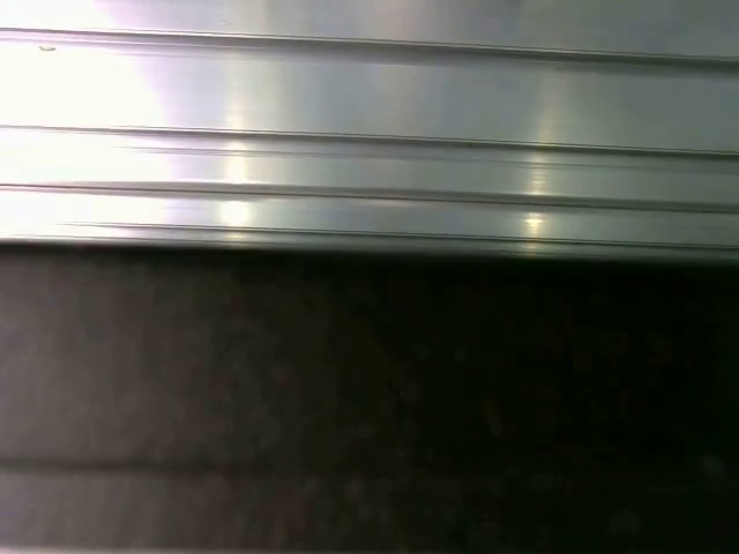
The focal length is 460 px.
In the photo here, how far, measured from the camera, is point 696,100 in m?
0.195

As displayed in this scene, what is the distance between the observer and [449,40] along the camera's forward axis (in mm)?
191

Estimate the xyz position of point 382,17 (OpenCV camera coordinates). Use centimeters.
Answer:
(0.6, -11.1, 18.9)

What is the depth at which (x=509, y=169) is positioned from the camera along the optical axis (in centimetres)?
19.7

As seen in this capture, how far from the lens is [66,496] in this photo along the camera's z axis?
164 mm

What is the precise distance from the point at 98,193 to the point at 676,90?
10.00 inches

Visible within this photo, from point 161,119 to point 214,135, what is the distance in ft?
0.079

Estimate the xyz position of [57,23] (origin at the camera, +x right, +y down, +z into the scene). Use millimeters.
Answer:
(-131, -109, 190)

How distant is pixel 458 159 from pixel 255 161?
8.9 cm

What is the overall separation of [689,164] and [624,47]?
58mm

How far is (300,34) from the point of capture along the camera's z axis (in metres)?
0.190

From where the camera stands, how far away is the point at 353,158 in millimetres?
199

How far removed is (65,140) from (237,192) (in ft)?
0.258

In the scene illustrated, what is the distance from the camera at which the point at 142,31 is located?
189mm

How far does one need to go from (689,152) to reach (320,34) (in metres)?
0.166

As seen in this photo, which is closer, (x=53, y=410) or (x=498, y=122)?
(x=53, y=410)

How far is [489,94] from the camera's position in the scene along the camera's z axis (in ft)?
0.640

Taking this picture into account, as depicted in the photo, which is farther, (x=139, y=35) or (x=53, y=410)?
(x=139, y=35)

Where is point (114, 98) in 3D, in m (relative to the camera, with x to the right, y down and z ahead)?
(-0.110, -0.080, 0.196)

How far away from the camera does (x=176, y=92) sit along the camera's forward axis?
0.642 ft
